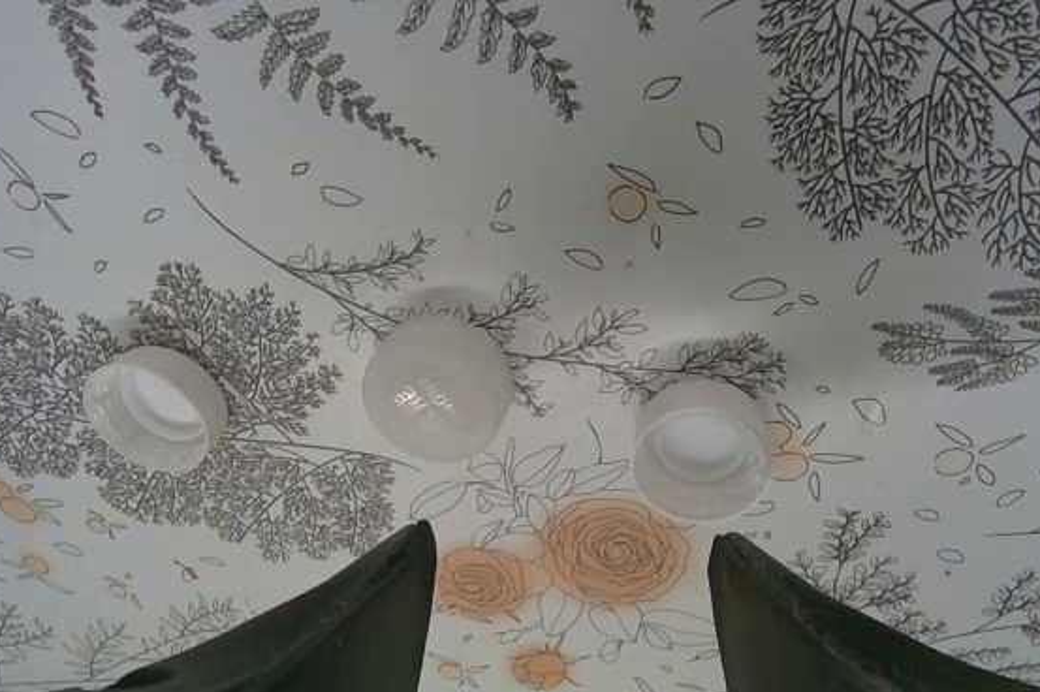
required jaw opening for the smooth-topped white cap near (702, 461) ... 29mm
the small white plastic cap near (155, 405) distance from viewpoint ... 177mm
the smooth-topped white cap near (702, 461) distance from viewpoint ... 168mm
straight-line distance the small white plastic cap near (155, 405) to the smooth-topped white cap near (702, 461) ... 131mm
